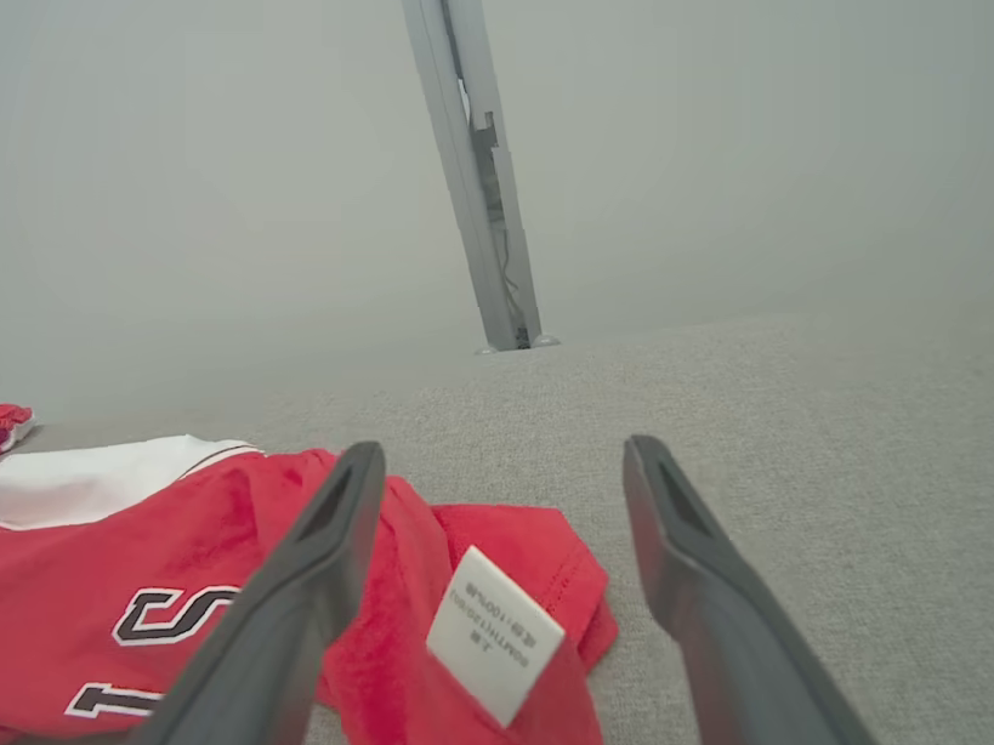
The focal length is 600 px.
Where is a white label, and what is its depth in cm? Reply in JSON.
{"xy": [493, 638], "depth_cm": 12.1}
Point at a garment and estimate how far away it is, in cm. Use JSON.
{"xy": [29, 626], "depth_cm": 23.2}
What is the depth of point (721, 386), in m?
0.328
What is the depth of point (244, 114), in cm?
62.3
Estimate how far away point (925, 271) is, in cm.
62.6
